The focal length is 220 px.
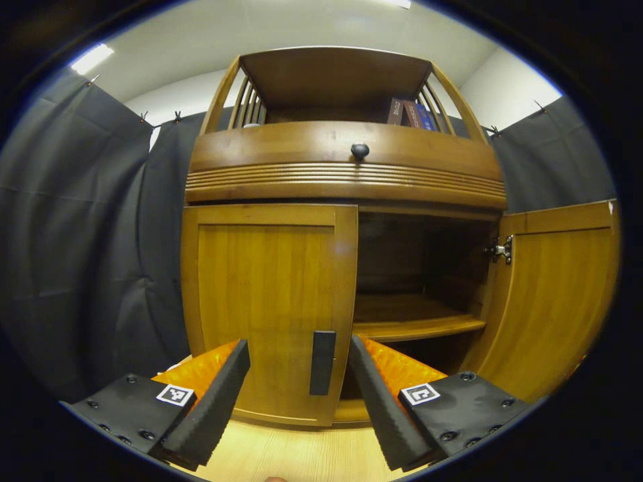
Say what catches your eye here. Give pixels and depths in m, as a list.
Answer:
- dark vertical handle (322, 361): 0.282 m
- wooden shoe cabinet (341, 167): 0.290 m
- inner shelf (418, 325): 0.331 m

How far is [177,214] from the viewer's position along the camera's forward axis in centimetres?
82.7

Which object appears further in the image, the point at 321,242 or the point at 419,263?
the point at 419,263

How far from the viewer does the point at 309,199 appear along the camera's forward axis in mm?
299

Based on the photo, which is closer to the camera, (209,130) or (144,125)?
(209,130)

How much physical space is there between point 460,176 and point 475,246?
0.188 metres

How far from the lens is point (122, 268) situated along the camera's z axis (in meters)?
0.627

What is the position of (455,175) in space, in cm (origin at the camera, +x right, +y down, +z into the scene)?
(22.2, -12.0, 28.5)

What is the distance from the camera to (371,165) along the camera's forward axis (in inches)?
11.40

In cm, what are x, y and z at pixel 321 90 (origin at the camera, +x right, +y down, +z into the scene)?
(2.0, -62.0, 59.8)

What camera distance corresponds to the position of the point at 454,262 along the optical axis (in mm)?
467

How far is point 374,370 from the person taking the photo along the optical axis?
102 millimetres

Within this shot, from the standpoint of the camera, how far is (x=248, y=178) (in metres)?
0.294

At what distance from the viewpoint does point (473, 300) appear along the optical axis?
34.9 cm

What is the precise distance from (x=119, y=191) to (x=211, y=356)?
1048mm

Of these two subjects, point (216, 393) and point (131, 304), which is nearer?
point (216, 393)

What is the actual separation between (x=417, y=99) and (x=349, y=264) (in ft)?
2.394

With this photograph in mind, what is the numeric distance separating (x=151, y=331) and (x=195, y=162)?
94.0 centimetres
